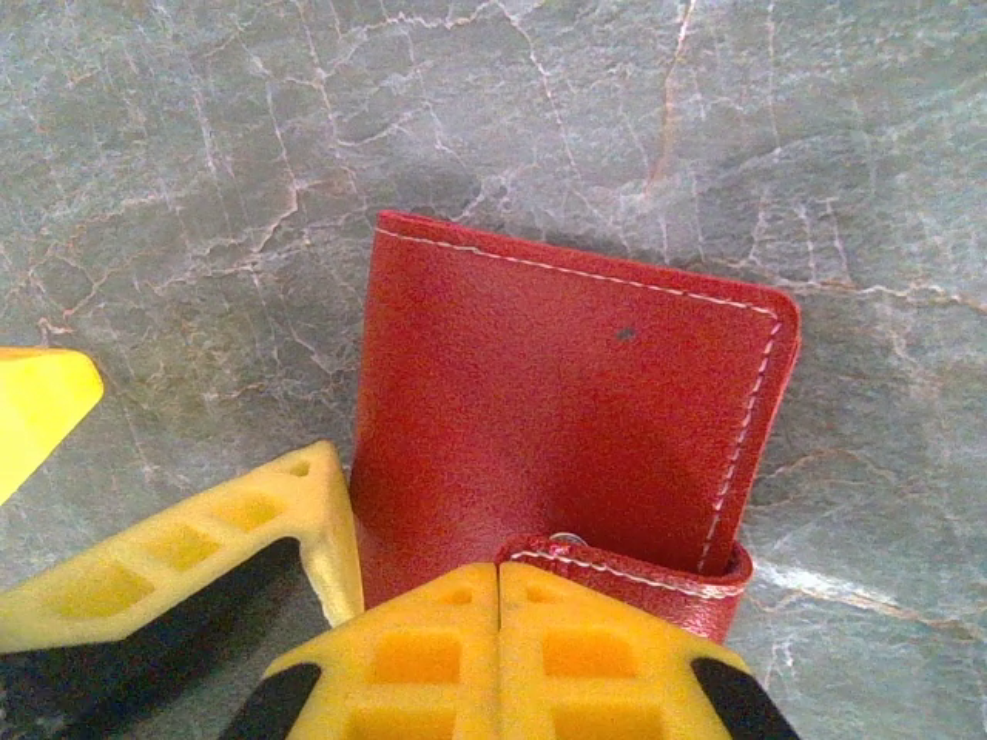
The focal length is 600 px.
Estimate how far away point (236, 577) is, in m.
0.080
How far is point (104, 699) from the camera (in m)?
0.062
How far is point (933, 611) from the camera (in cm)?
10.0
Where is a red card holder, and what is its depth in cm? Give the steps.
Pixel: (549, 389)
Edges: (359, 405), (756, 462)
Apparent span = sqrt((756 - 359)**2 + (462 - 405)**2) = 401 px
True span ~ 7.3 cm
Depth = focal length * true span / apparent span = 600 * 7.3 / 401 = 10.9 cm
